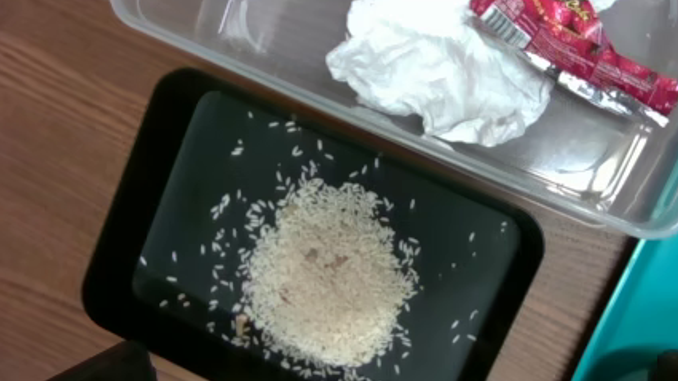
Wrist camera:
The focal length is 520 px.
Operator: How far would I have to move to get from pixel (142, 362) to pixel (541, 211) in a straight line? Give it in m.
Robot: 0.295
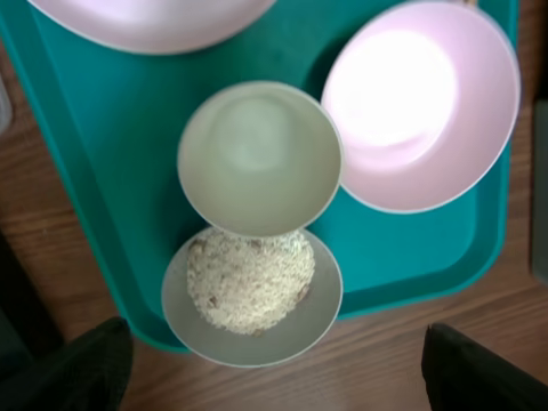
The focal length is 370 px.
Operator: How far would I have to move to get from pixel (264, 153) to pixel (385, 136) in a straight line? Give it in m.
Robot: 0.085
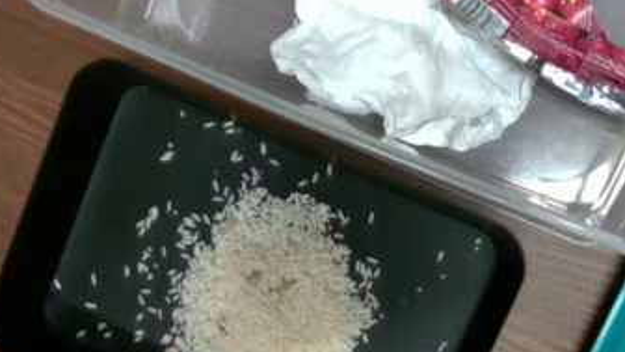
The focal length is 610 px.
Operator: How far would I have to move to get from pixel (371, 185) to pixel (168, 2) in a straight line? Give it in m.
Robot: 0.165
